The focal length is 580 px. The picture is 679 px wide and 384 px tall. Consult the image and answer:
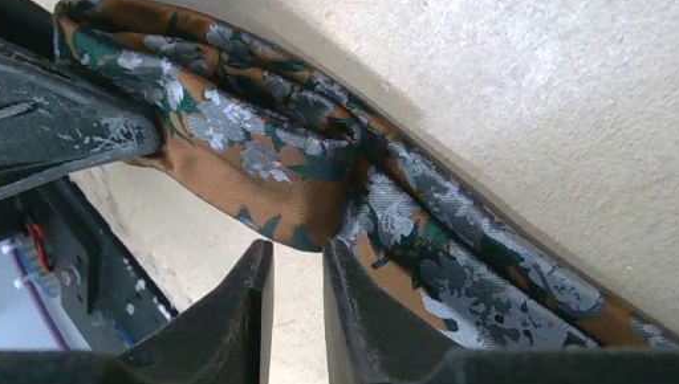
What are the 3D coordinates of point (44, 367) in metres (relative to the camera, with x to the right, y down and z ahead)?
(-0.017, 0.010, 0.033)

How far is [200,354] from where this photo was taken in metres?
0.076

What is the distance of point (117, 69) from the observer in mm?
152

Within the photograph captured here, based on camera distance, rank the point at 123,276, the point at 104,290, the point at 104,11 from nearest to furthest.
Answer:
the point at 104,11 < the point at 123,276 < the point at 104,290

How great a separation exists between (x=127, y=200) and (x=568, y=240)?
0.225m

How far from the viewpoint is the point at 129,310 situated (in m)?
0.332

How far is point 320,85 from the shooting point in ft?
0.519

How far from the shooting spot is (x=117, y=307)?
34.4 centimetres

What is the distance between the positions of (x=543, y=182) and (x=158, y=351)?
9.1cm

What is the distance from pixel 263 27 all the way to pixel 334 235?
0.219 feet

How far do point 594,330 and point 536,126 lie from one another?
45 mm

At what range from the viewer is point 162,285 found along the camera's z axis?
29.6 cm

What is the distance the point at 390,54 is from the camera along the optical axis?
0.478 feet

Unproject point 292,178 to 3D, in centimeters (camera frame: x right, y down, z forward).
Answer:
(-1.2, -0.4, 14.9)

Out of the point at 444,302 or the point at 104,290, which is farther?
the point at 104,290

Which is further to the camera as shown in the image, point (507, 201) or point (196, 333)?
point (507, 201)

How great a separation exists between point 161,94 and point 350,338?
0.335ft

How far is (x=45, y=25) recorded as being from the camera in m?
0.169

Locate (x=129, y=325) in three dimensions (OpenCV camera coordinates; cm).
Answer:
(-12.7, 8.1, 34.0)

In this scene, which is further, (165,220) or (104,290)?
(104,290)

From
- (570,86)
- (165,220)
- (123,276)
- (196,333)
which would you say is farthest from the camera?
(123,276)

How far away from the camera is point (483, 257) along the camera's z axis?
0.455 feet

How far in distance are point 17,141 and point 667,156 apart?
0.161 metres
